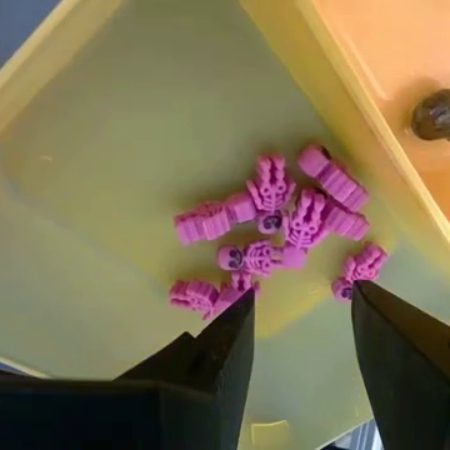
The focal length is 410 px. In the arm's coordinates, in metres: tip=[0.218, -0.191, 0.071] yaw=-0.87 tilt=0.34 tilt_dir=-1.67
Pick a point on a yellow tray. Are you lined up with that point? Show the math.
Yellow tray: pixel (20, 255)
Going straight down, the gripper lands at: (236, 175)
Gap right in the image: about -0.094 m
Gap up in the image: about -0.027 m
Image right, in the arm's axes = (cos(yaw), sin(yaw)) = (cos(-0.87), sin(-0.87)) = (0.645, -0.764)
Image up, in the arm's axes = (-sin(yaw), cos(yaw)) = (0.764, 0.645)
Move = gap right * image right + gap up * image up = -0.094 * (0.645, -0.764) + (-0.027) * (0.764, 0.645) = (-0.081, 0.054) m
New position = tip + move = (0.218, -0.191) + (-0.081, 0.054) = (0.137, -0.137) m
Distance to move = sqrt((-0.081)^2 + 0.054^2) = 0.097 m
Lined up (within 0.02 m)? 0.097 >= 0.02, so no
